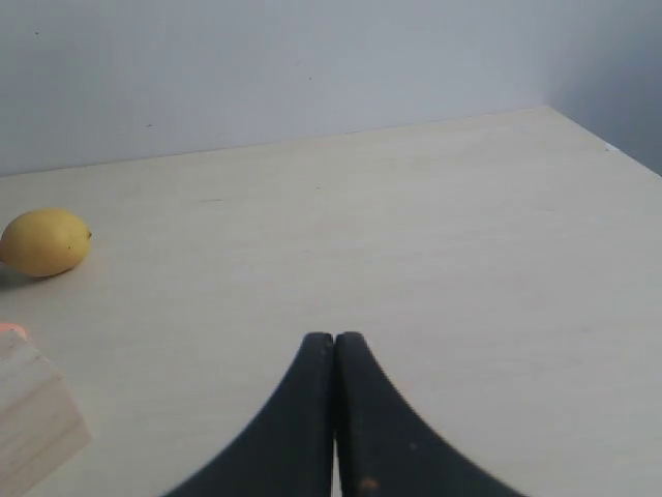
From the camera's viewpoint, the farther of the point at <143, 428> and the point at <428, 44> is the point at <428, 44>.
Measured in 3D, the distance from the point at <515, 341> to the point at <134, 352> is 11 inches.
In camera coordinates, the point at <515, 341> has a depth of 14 inches.
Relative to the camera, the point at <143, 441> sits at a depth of 12 inches.
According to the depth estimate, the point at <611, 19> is 25 inches from the camera.
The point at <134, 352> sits 15 inches from the camera.
